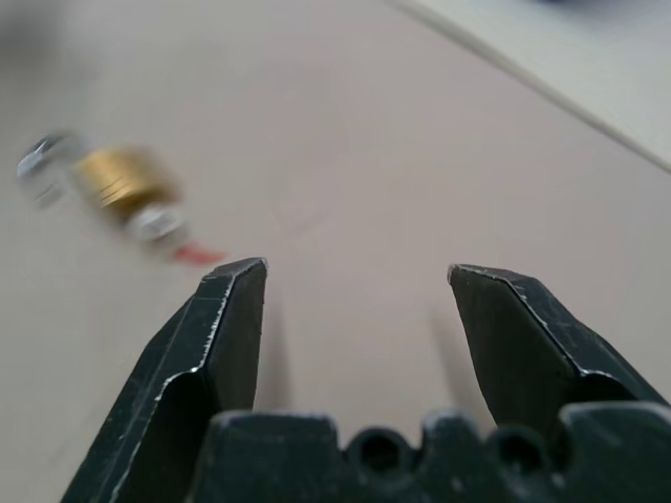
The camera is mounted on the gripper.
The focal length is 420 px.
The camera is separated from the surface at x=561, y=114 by 21.0 cm.
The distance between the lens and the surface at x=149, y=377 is 6.1 cm.
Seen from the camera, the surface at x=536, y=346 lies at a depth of 6.8 cm.
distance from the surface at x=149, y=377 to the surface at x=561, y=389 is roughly 6.2 cm
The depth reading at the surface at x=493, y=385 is 8.3 cm.
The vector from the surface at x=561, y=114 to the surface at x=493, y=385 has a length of 18.1 cm.
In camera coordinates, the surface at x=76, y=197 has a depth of 14.6 cm.
